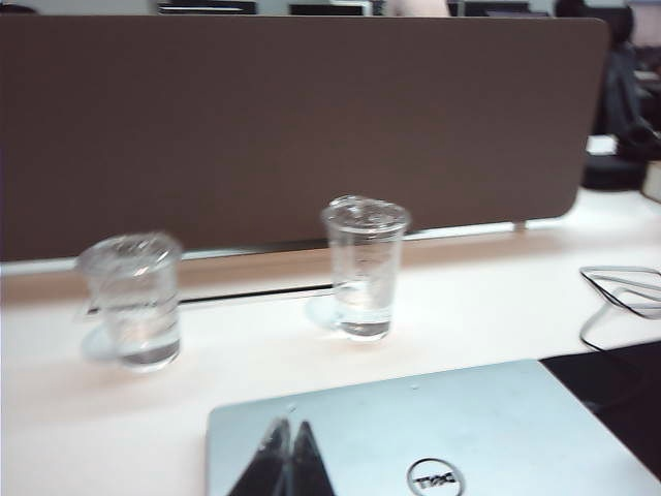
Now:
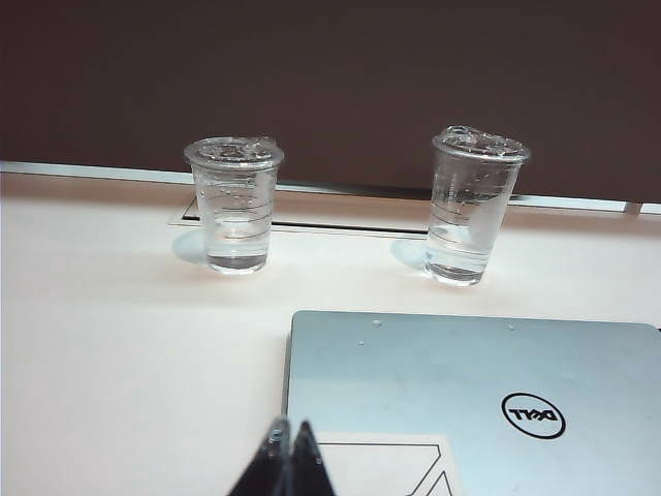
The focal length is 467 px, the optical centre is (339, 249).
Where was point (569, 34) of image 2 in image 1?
[438, 87]
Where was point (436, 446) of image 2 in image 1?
out of view
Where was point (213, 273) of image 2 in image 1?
[126, 373]
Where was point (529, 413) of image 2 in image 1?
[431, 480]
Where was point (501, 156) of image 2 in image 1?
[384, 227]
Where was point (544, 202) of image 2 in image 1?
[442, 232]
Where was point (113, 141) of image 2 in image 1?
[4, 236]
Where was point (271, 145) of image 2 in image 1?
[166, 239]
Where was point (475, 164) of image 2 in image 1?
[363, 237]
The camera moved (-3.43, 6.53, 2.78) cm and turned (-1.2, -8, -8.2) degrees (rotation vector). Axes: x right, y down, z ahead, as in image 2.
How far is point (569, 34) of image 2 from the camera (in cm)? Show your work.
In image 1: (438, 87)
Lens distortion: small
With the camera's turn undone = (438, 87) rotated by (1.2, 8, 8.2) degrees = (534, 90)
Disparity in y = 90 - 34 = 56 px
Pixels from centre = 90 - 249 = -159 px
Depth = (focal length * move down - pixels from centre * move ahead) / disparity = (467 * 6.53 - (-159) * 2.78) / 56 = (3049.51 - (-442.02)) / 56 = 3491.53 / 56 = 62.3 cm
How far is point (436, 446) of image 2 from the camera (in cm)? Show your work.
In image 1: out of view, so can't triangulate
Estimated depth ~ 28.2 cm
